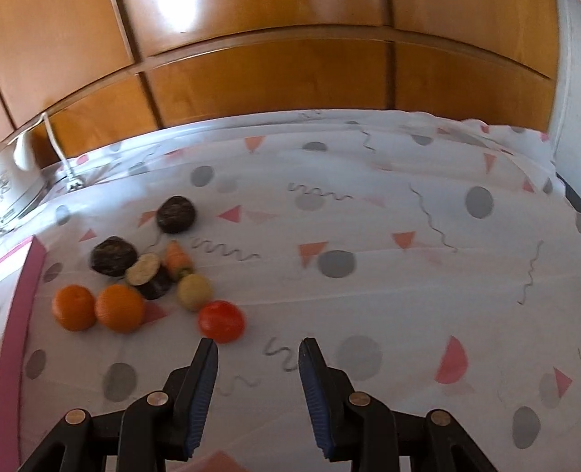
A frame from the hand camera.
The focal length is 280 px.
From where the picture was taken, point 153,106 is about 40.6 centimetres away.
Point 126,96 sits 38.3 centimetres from the camera.
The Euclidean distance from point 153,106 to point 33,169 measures 28.8 centimetres.
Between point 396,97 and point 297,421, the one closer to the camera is point 297,421.
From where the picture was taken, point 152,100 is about 39.8 centimetres away.
